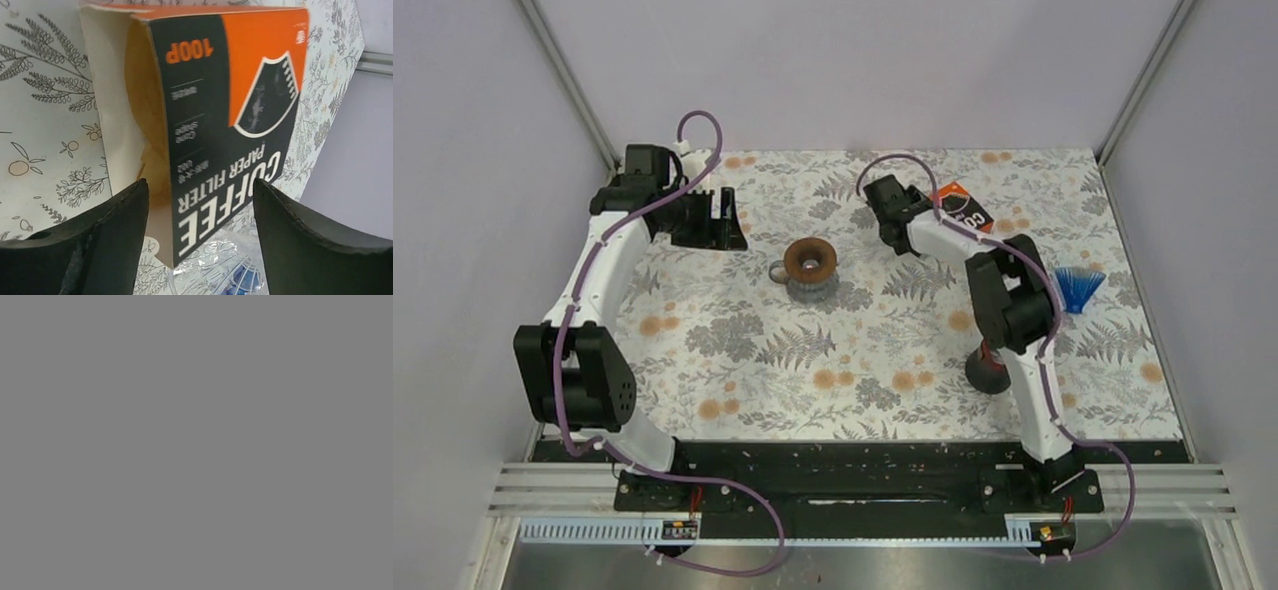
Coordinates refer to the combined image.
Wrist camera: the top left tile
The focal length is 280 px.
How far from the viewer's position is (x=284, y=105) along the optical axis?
185 mm

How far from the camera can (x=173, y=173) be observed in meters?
0.12

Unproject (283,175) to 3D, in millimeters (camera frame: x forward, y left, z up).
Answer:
(398, -126, -41)

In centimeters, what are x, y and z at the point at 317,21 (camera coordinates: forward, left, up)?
(31.7, -14.0, 14.7)

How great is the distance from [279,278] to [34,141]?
12.7cm

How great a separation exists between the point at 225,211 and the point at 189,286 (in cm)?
16.8

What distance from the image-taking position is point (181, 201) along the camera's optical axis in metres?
0.14

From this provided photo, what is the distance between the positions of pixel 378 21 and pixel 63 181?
0.48 meters

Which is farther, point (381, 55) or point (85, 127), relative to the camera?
point (381, 55)

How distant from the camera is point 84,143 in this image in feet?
0.51

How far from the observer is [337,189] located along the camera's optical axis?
499mm

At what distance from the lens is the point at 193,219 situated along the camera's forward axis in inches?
6.02

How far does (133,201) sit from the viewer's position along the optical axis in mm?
116

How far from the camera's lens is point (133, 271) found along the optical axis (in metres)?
0.12

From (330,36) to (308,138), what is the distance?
0.15 m

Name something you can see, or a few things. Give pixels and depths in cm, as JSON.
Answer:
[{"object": "box", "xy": [220, 113], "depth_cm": 13.6}]

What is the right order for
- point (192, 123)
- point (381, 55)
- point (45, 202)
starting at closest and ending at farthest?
point (192, 123) → point (45, 202) → point (381, 55)

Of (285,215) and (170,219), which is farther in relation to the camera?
(170,219)
